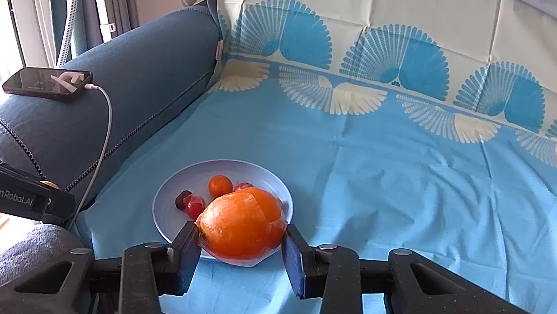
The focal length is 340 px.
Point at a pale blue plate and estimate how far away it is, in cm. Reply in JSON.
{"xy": [193, 177], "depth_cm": 53.2}
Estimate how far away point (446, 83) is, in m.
0.703
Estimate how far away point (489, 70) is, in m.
0.641
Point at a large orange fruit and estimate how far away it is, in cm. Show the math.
Pixel: (243, 224)
Edge pixels: (230, 193), (253, 264)
Apparent size = √((253 - 230)² + (264 - 193)²) = 75 px
Physical size ≈ 2.9 cm
Depth = focal length · physical size / apparent size = 340 · 2.9 / 75 = 13.1 cm
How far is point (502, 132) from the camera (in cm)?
63.2
